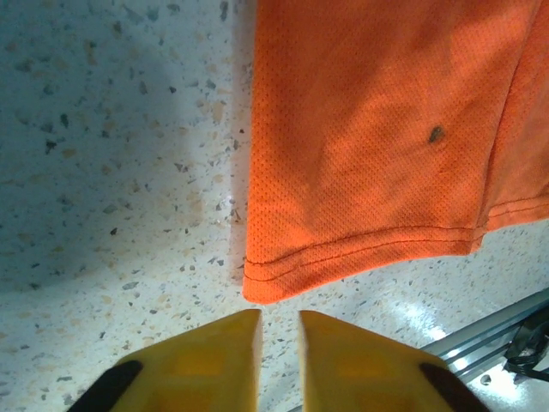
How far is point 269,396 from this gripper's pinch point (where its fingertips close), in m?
0.095

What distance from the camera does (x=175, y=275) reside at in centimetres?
10.8

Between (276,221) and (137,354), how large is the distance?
0.176 feet

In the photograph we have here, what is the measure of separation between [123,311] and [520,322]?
14.02 inches

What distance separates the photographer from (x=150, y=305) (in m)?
0.109

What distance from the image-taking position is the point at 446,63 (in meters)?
0.115

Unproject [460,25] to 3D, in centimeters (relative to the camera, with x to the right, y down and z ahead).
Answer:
(6.3, -6.1, 11.2)

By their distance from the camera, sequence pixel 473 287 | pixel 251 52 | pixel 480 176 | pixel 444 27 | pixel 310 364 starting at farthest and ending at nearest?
pixel 473 287 → pixel 480 176 → pixel 444 27 → pixel 251 52 → pixel 310 364

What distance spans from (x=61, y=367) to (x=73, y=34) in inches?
3.80

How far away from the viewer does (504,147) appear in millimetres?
139

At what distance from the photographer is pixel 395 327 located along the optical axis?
7.70 inches

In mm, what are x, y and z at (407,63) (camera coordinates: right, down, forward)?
(44, -46, 108)

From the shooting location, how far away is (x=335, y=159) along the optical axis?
0.369 feet

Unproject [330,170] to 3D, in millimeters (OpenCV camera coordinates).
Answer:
(19, -12, 113)

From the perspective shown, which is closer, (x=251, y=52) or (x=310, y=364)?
(x=310, y=364)

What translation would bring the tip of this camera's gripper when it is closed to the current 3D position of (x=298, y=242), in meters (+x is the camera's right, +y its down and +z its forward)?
(0.007, -0.022, 0.022)

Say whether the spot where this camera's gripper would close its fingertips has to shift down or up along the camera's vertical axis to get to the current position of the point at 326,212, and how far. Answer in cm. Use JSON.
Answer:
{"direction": "up", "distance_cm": 3.2}

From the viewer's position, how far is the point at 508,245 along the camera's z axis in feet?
0.723

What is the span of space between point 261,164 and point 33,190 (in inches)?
2.23

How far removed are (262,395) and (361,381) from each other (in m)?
0.124

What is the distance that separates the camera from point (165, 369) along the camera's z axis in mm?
63

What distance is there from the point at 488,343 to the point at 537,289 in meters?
0.064

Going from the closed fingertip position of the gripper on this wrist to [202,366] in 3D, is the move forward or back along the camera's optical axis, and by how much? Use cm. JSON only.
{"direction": "back", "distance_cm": 2.1}

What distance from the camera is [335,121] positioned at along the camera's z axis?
10.6 centimetres

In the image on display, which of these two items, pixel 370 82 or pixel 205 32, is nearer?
pixel 205 32

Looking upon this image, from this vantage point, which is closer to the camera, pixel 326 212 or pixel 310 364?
pixel 310 364

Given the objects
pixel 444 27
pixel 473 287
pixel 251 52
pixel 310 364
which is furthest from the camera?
pixel 473 287
